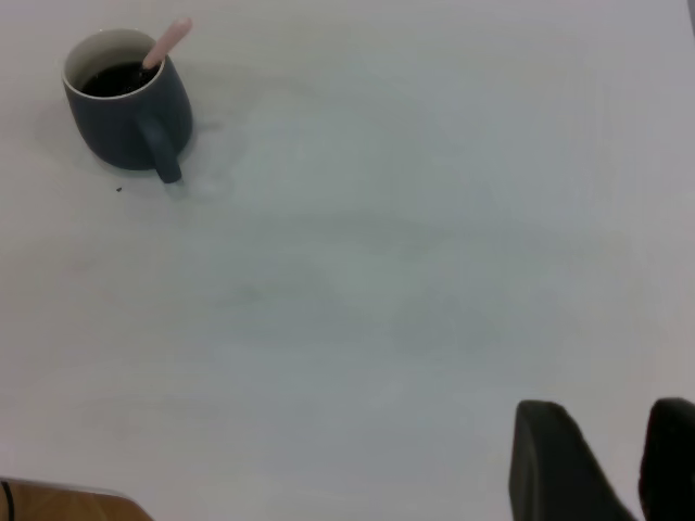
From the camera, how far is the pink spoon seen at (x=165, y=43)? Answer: 52.9 centimetres.
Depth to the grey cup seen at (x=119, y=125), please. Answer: 52.1 centimetres.
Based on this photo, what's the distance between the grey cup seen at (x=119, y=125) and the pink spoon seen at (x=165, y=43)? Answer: 7.5 centimetres.
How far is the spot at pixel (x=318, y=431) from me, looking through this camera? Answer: 47.3 centimetres.
